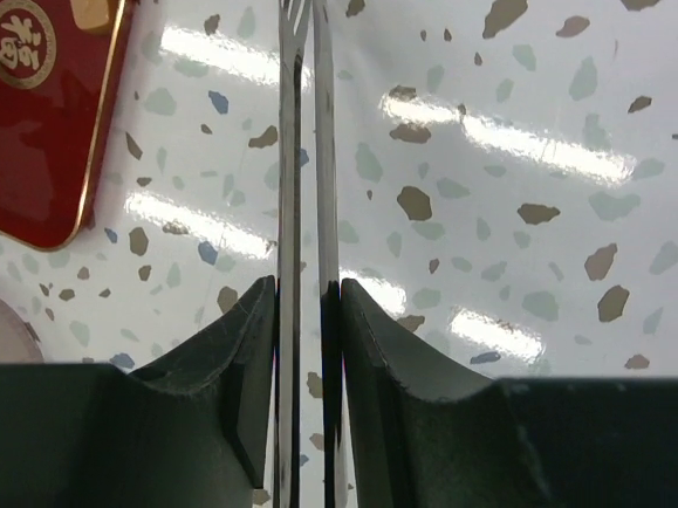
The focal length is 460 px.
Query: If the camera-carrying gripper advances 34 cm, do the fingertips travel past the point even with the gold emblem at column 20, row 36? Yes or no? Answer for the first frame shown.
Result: Yes.
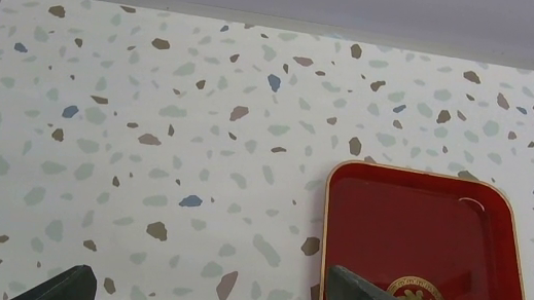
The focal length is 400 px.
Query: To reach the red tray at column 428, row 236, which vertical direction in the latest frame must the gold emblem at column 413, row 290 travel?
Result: Up.
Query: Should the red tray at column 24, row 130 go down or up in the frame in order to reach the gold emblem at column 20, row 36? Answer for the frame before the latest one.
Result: Up.
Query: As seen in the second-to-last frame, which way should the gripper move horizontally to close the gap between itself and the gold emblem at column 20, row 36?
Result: Left.
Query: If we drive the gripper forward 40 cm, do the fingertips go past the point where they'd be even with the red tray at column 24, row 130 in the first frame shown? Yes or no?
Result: Yes.
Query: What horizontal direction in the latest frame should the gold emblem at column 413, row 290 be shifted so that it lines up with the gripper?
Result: Left.
